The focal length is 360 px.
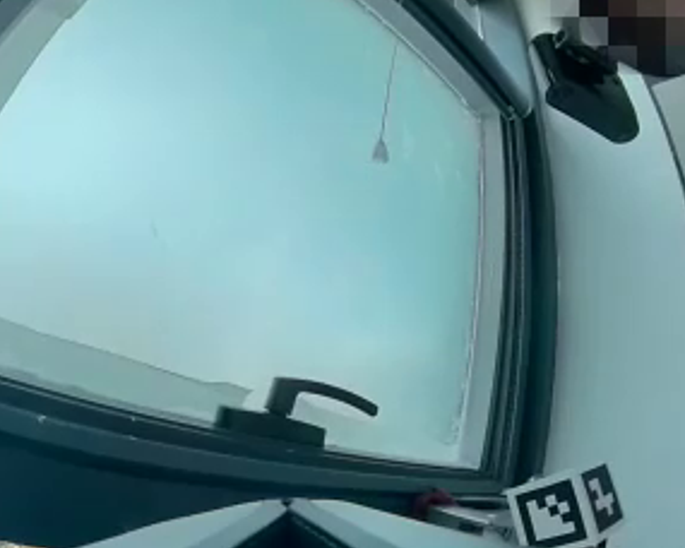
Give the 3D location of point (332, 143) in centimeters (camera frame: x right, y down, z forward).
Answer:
(-1.0, -17.8, 49.0)

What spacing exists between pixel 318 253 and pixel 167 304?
0.624 ft

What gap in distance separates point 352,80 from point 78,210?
0.446 metres

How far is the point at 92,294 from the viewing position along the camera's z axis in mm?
263

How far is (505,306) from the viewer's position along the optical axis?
2.051ft

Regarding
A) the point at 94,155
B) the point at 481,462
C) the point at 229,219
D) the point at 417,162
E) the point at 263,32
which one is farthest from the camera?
the point at 417,162

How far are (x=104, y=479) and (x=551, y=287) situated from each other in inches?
28.08

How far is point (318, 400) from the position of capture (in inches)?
15.42

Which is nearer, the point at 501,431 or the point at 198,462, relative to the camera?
the point at 198,462

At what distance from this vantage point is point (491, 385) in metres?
0.579

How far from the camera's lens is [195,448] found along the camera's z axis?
0.235m

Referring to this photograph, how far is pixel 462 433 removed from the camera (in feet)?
1.871

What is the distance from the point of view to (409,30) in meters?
0.658

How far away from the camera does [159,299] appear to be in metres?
0.301

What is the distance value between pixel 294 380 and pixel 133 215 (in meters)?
0.220

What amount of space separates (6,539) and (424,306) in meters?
0.552

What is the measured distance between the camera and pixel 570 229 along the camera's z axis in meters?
0.679

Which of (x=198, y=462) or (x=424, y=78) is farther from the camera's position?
(x=424, y=78)

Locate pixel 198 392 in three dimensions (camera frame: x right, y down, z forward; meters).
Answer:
(-0.132, 0.109, 0.305)

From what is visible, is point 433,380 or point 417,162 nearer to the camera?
point 433,380

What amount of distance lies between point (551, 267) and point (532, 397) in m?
0.240

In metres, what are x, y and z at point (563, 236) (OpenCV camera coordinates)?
(0.431, -0.080, 0.684)

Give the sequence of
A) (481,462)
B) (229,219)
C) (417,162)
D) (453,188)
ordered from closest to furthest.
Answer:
(229,219)
(481,462)
(417,162)
(453,188)
